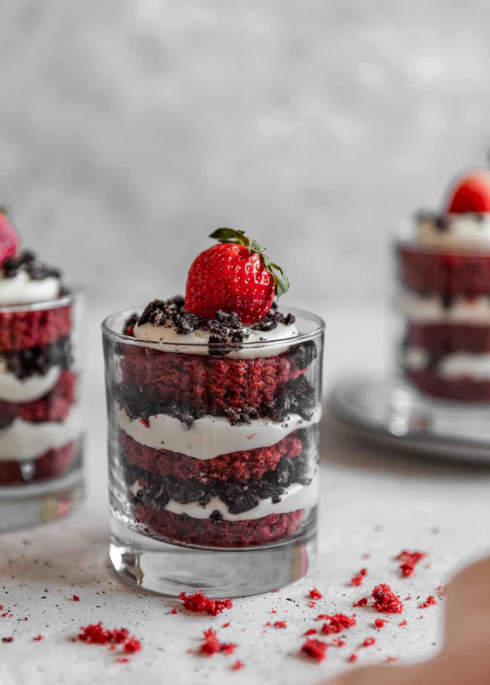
A string stretched from the glass base of cup @ [210, 564] to the whole strawberry @ [233, 279] would measure 0.104 m.
A string stretched from the point at [244, 502] to the red cake crumb @ [204, 603] would measure 0.039 m.
A string stretched from the point at [207, 470] to the glass rim @ [207, 344] would measure 0.045 m.
A string stretched from the point at [207, 386] to the point at [69, 505] would measure 0.133 m.
From the viewpoint of this photo, the glass base of cup @ [210, 564] is 0.439 m away.
